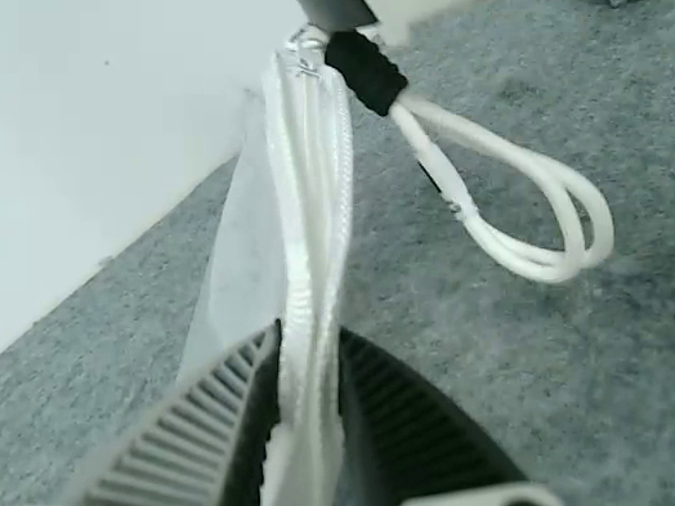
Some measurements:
Measured from the camera, the closer of point [47, 456] and point [28, 170] is point [47, 456].
Out of point [372, 222] and point [620, 175], closest to the camera is point [620, 175].
Point [62, 385] and point [620, 175] sit about 13.3 inches from each other.
The straight-line distance between point [47, 456] and point [593, 97] is 14.4 inches.
The real-world distance between point [372, 222] and point [28, 170] is approximately 9.5 inches.
Seen from the camera, point [593, 97] lies at a depth of 13.1 inches.
Relative to the camera, point [191, 265] sits at a depth of 15.1 inches.
